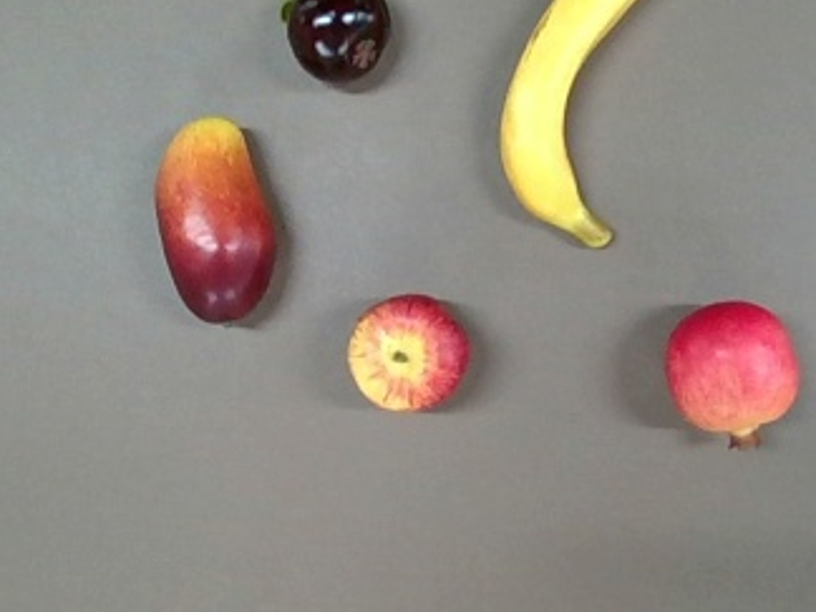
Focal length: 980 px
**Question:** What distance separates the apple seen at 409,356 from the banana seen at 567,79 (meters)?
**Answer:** 0.187

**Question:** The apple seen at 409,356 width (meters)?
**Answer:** 0.070

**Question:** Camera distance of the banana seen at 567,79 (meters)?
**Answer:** 0.569

